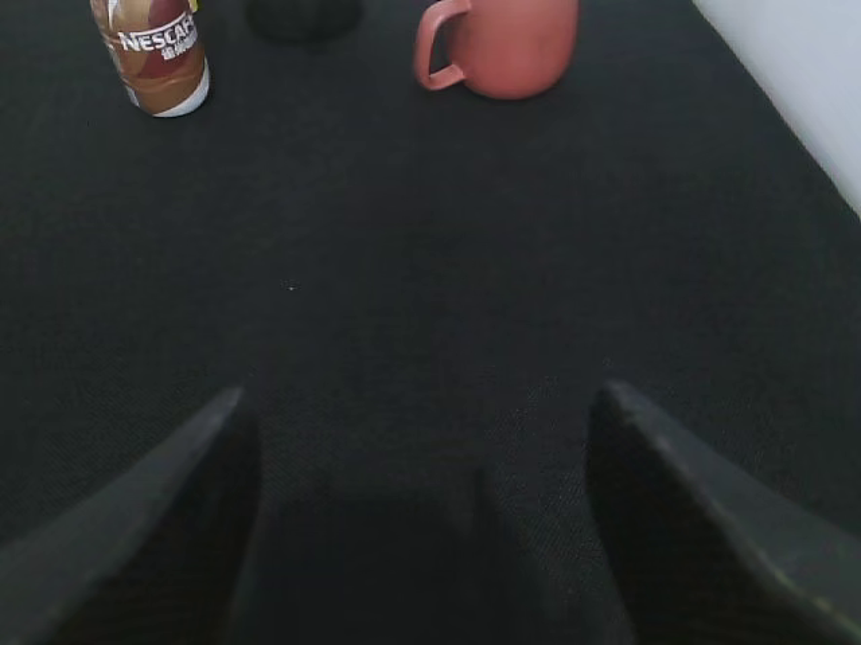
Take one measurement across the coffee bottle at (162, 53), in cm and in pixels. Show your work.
Actual size ≈ 4.9 cm
Edge pixels: (113, 62), (203, 46)
Size in pixels = √((203 − 113)² + (62 − 46)²) = 91 px
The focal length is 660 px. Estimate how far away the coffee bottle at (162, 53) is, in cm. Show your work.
Distance from the camera = focal length × actual size / size in pixels = 660 × 4.9 / 91 = 35.5 cm
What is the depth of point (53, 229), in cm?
33.9
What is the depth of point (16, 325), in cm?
30.4
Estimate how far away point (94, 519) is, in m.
0.075
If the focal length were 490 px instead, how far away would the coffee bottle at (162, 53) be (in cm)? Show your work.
Distance from the camera = focal length × actual size / size in pixels = 490 × 4.9 / 91 = 26.4 cm
